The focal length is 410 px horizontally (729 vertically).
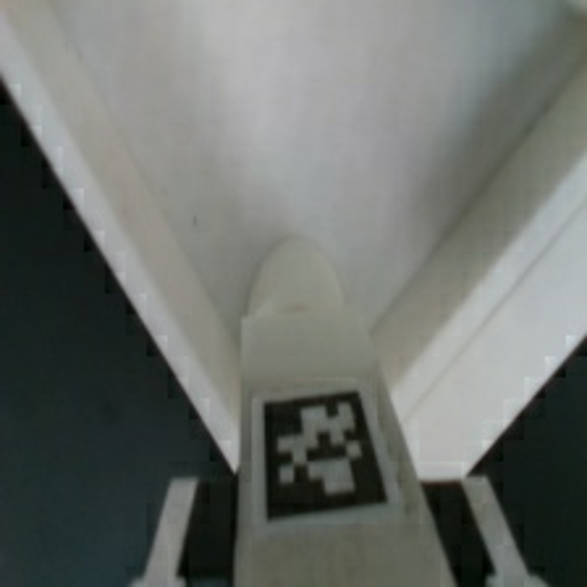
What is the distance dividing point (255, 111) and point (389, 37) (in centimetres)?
4.3

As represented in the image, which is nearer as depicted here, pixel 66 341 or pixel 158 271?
pixel 158 271

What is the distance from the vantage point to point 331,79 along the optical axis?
12.9 centimetres

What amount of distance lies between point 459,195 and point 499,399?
39 millimetres

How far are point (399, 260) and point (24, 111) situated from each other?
0.111 meters

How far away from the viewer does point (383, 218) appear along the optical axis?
0.452 ft

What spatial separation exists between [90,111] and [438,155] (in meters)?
0.106

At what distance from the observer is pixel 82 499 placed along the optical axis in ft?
0.512

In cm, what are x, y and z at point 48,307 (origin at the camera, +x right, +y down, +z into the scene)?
(-8.4, 0.4, 14.1)

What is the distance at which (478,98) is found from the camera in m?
0.131

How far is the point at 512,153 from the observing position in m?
0.134

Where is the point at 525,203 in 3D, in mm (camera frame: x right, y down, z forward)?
(64, -14, 116)

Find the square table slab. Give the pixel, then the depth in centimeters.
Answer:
[315, 132], 13.2 centimeters

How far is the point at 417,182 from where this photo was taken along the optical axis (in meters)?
0.136

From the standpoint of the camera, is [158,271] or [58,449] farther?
[58,449]

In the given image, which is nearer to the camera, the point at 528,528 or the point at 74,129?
the point at 74,129

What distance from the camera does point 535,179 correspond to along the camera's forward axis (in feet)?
0.386

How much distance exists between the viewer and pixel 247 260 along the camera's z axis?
0.457ft
